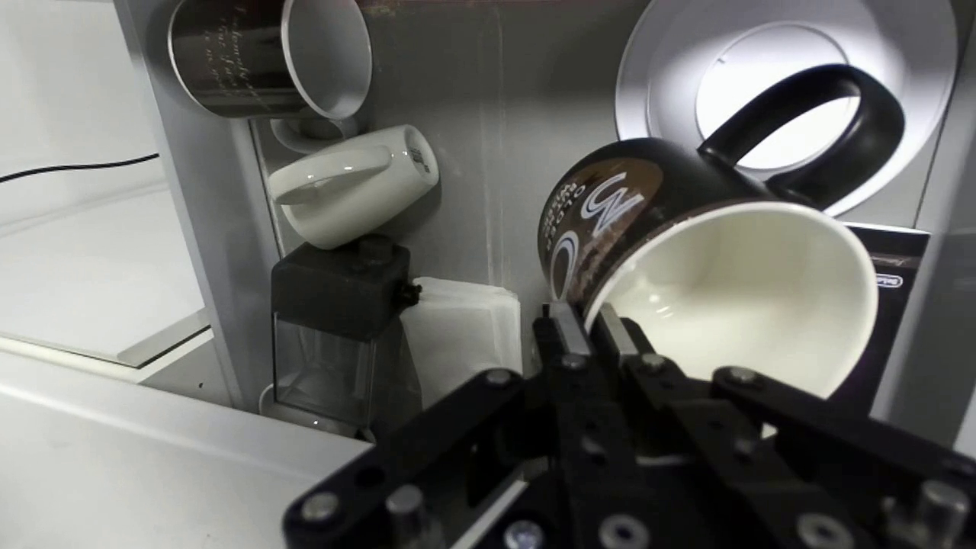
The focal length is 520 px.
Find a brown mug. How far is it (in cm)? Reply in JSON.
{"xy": [236, 64], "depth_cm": 32.6}
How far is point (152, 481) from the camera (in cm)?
34.7
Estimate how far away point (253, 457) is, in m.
0.30
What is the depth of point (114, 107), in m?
0.95
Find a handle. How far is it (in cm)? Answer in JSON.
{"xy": [881, 141], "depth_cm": 14.4}
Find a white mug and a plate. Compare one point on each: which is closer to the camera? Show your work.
White mug: at (359, 191), depth ≈ 35.9 cm
Plate: at (647, 83), depth ≈ 31.4 cm
Compare the depths: 31.4 < 35.9
Answer: plate
